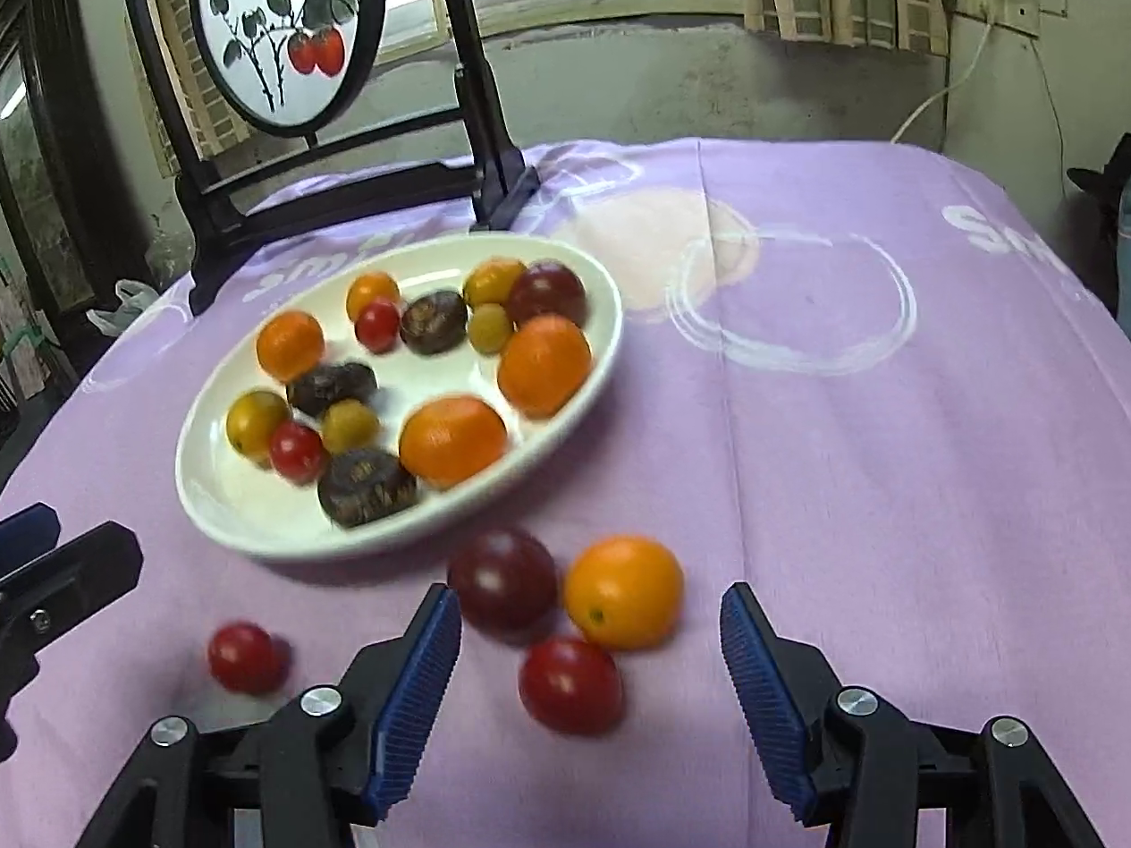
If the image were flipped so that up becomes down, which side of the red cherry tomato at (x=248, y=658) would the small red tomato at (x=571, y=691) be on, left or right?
right
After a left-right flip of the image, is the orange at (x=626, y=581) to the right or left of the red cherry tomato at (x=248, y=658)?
left
